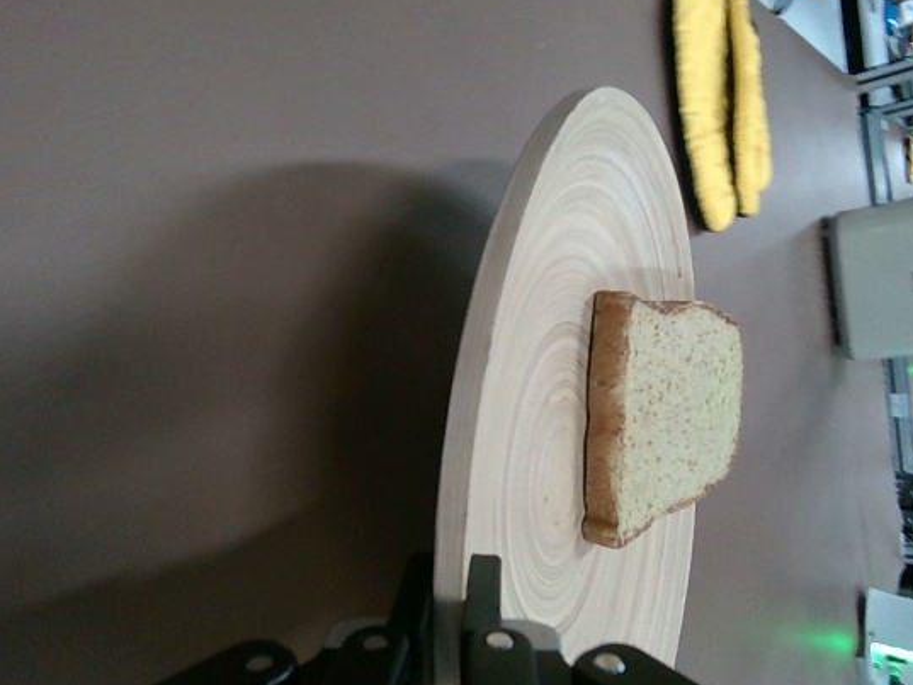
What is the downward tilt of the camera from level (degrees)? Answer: 39
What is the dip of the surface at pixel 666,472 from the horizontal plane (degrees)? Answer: 14
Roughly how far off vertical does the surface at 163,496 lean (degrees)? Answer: 90
